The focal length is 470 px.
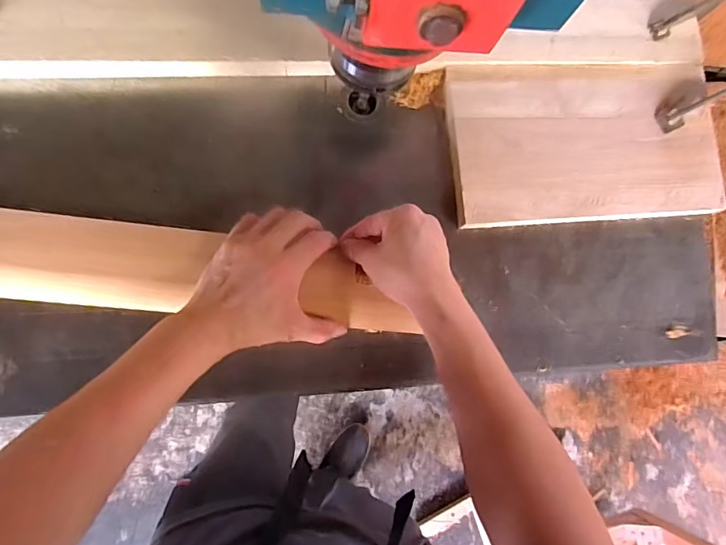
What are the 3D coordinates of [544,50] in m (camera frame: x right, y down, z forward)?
(0.203, -0.247, 0.509)

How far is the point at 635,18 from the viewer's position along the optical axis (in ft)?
1.694

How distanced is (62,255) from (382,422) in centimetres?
105.6

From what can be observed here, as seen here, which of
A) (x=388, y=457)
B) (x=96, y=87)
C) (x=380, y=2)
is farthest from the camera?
(x=388, y=457)

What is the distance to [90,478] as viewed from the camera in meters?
0.332

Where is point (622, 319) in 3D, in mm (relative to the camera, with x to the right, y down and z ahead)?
(291, 53, 504)

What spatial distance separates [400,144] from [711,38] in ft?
4.931

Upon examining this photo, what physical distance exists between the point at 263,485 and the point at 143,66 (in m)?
0.456

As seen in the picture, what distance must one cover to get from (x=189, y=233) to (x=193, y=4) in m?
0.221

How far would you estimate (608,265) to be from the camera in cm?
50.4

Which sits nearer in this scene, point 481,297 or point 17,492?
point 17,492

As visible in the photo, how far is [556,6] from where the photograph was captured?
0.754 ft

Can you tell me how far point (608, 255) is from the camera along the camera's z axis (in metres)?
0.507

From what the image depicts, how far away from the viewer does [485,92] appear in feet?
1.590

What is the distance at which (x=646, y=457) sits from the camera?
4.684ft

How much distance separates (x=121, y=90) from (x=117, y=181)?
8.9cm

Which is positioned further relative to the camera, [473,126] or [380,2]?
[473,126]

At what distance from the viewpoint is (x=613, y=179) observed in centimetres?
49.8

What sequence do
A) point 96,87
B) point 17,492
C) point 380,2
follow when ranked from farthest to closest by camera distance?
1. point 96,87
2. point 17,492
3. point 380,2

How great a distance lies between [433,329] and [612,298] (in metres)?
0.260

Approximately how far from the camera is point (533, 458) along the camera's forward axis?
32.8cm

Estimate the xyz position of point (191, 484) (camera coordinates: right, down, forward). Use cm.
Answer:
(-19.5, 24.3, 55.6)

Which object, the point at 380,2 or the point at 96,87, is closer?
the point at 380,2
